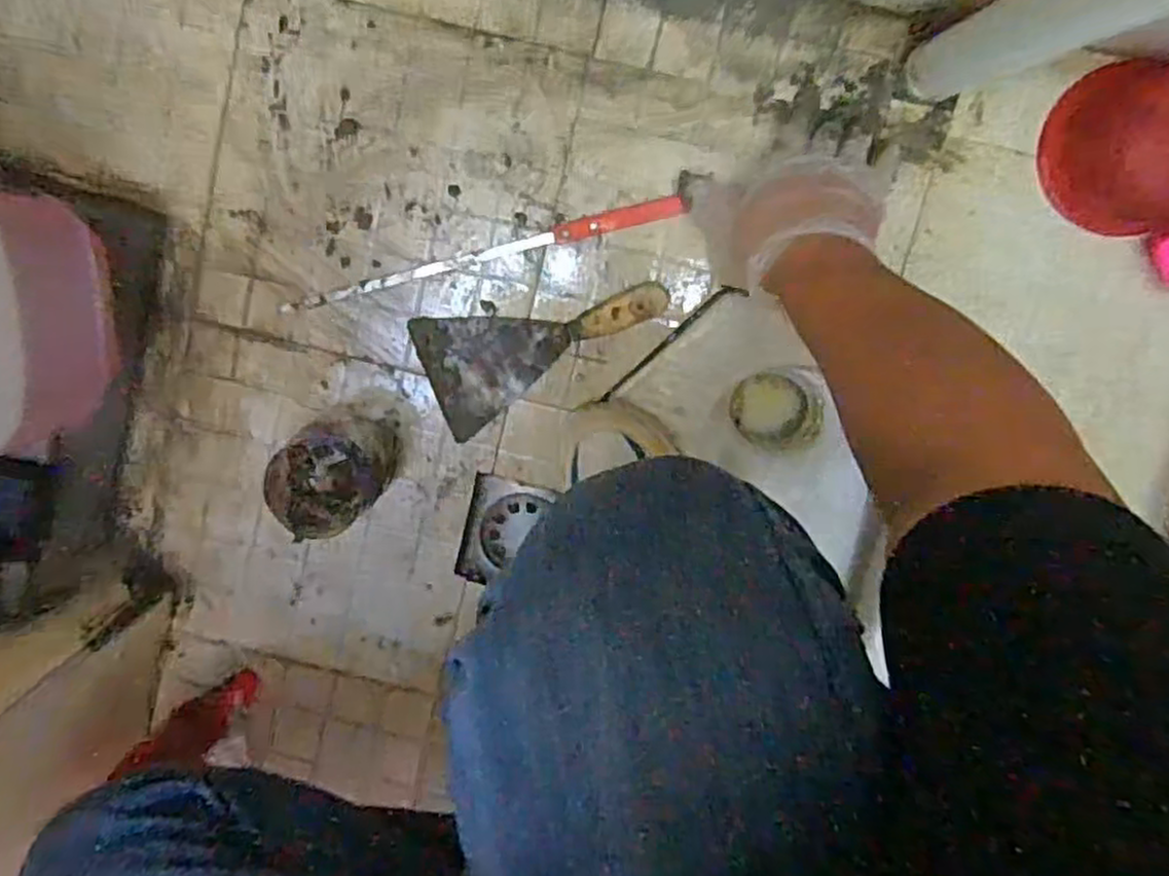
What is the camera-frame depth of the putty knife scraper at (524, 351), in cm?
64.6
